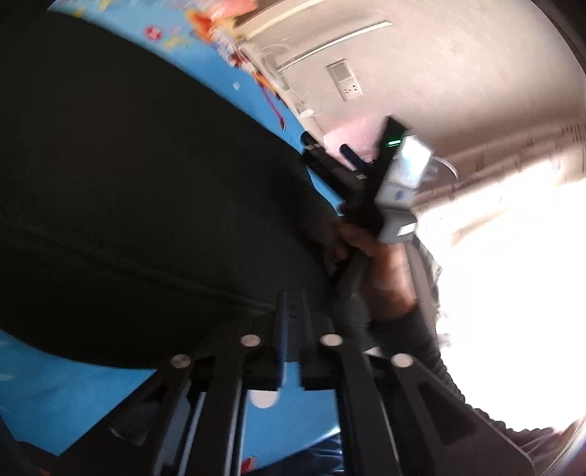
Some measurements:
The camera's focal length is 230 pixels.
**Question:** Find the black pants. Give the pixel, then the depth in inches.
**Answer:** <139, 205>, 4.0 inches

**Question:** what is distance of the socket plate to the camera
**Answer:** About 28.7 inches.

